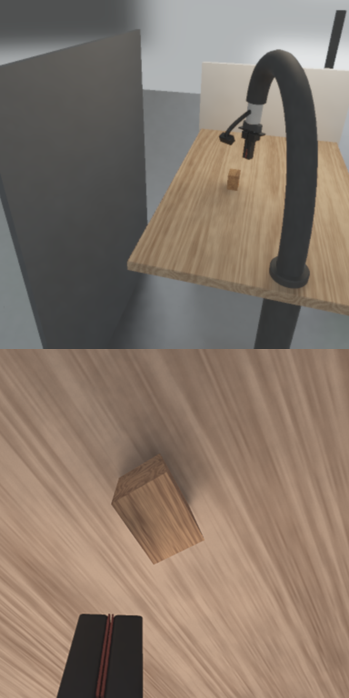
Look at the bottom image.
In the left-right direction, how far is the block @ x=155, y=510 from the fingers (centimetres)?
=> Right 2.2 centimetres
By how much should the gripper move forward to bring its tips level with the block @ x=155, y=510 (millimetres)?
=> Approx. 54 millimetres
